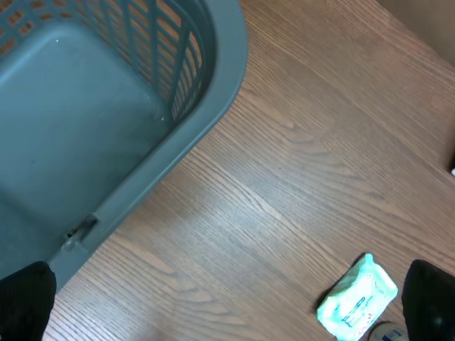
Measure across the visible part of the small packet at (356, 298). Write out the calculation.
Real size ≈ 7.3 cm
Endpoints: (338, 282), (377, 317)
Apparent size = sqrt((377 - 338)^2 + (317 - 282)^2) = 52 px
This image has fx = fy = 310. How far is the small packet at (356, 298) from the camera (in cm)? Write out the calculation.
Depth = focal length * real size / apparent size = 310 * 7.3 / 52 = 43.5 cm
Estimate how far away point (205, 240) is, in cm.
45.3
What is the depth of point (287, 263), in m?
0.47
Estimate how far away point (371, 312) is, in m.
0.45
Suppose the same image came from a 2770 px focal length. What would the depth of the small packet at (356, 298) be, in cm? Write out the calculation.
Depth = focal length * real size / apparent size = 2770 * 7.3 / 52 = 388.9 cm
